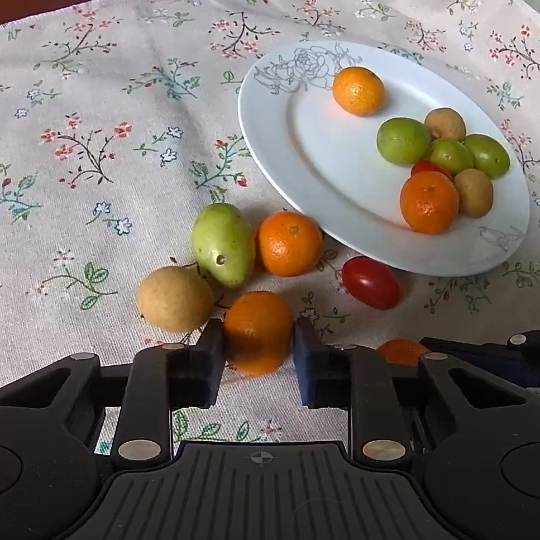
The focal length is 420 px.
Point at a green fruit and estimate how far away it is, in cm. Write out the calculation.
Pixel: (223, 239)
Opposite edges: (223, 203), (223, 285)
Size in pixels = 285 - 203 = 82 px
Physical size ~ 3.5 cm
Depth = focal length * physical size / size in pixels = 420 * 3.5 / 82 = 17.9 cm
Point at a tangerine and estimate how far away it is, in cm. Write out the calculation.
Pixel: (291, 242)
Opposite edges: (290, 211), (290, 276)
Size in pixels = 276 - 211 = 65 px
Physical size ~ 2.8 cm
Depth = focal length * physical size / size in pixels = 420 * 2.8 / 65 = 18.1 cm
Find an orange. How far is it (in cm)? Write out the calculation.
Pixel: (260, 317)
Opposite edges: (258, 291), (258, 374)
Size in pixels = 374 - 291 = 83 px
Physical size ~ 3.0 cm
Depth = focal length * physical size / size in pixels = 420 * 3.0 / 83 = 15.2 cm
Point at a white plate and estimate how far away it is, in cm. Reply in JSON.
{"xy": [316, 151], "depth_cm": 23.4}
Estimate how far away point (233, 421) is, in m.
0.149
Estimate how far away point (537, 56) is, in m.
0.292
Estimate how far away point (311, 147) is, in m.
0.234
